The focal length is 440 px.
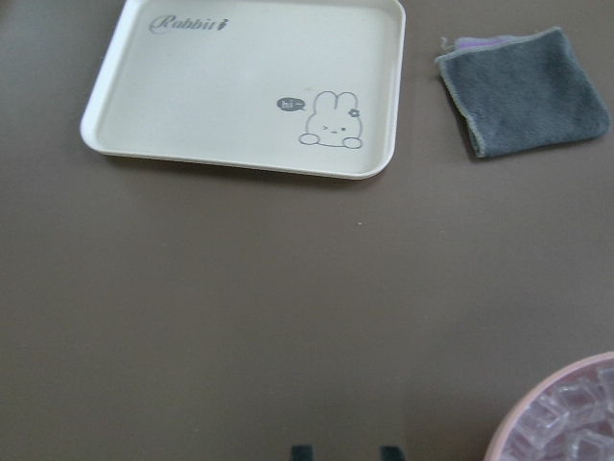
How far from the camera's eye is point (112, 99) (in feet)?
1.517

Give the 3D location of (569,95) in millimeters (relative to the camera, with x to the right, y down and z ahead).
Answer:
(240, -123, 406)

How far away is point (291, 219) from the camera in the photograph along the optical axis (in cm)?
40.0

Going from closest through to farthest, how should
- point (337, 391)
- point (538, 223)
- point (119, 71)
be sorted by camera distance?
point (337, 391)
point (538, 223)
point (119, 71)

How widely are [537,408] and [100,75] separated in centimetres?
49.0

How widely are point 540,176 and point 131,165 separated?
382 millimetres

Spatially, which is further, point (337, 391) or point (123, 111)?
point (123, 111)

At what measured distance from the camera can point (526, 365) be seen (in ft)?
1.117

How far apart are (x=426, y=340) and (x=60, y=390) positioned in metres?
0.300

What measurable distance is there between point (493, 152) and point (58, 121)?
43.3 cm

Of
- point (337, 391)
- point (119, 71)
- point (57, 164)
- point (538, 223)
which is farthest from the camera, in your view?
point (119, 71)

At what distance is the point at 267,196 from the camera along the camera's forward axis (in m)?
0.410

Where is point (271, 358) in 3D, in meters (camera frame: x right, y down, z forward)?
(-0.030, 0.105, 0.358)

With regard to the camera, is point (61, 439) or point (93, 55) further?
point (93, 55)

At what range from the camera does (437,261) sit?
0.375 metres

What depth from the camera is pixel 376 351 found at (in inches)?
13.91

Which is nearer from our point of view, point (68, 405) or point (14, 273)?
point (68, 405)

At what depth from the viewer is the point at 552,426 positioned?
0.275 metres

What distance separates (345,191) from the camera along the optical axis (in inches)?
15.94

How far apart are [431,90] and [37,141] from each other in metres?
0.401

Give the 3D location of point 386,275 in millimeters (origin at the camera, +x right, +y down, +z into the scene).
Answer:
(66, 39, 375)

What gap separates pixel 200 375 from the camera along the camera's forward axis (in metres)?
0.358

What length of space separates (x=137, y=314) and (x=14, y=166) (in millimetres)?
212
